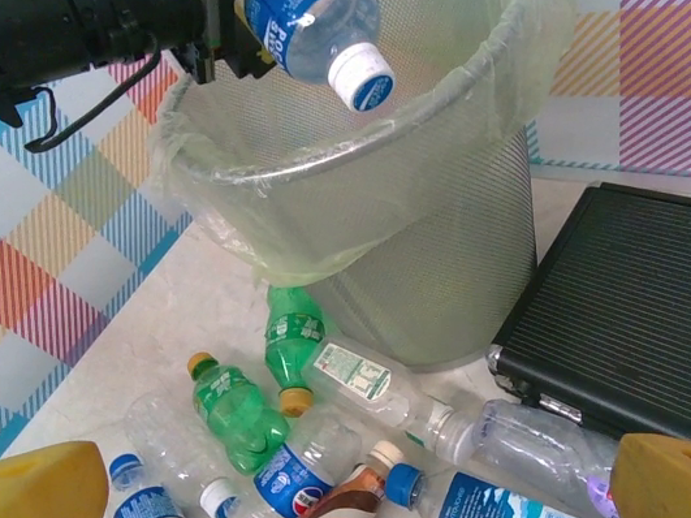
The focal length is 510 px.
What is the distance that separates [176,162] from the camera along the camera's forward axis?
32.0 centimetres

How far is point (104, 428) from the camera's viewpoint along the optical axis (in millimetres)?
602

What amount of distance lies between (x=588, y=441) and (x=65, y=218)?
693mm

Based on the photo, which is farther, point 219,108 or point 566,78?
point 566,78

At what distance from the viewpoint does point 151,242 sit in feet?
2.706

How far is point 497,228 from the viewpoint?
0.370 m

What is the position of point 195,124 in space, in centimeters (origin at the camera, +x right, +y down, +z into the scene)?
(-11.5, -10.3, 39.5)

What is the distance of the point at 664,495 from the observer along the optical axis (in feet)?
0.255

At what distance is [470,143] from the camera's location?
0.285m

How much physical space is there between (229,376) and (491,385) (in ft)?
0.819

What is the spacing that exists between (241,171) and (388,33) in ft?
0.831

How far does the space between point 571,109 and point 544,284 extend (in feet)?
0.740

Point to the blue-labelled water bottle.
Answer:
[318,17]

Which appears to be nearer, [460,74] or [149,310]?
[460,74]

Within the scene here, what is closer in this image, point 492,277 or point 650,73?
point 492,277

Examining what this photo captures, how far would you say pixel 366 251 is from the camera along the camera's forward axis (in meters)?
0.330

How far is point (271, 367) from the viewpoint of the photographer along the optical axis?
503 millimetres

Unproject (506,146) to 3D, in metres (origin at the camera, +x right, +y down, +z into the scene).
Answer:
(0.103, -0.072, 0.326)
